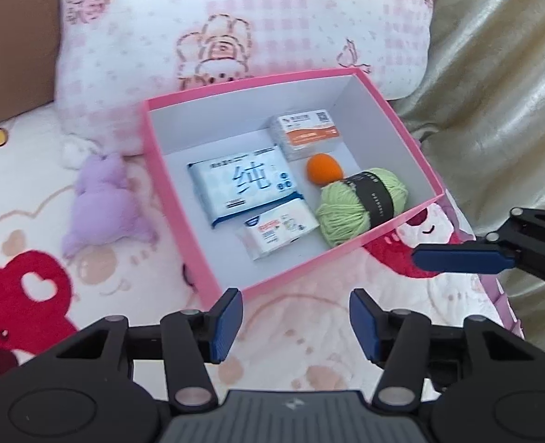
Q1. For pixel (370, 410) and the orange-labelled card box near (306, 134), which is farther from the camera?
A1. orange-labelled card box near (306, 134)

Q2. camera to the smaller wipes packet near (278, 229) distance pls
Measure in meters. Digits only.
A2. 0.390

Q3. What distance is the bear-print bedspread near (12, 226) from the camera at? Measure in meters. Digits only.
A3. 0.315

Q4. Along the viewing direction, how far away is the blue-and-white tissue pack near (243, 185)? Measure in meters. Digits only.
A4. 0.401

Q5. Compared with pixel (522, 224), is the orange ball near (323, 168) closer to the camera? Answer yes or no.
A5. No.

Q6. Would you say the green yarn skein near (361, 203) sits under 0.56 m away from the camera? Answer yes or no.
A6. Yes.

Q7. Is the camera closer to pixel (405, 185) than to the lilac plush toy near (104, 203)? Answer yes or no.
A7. No.

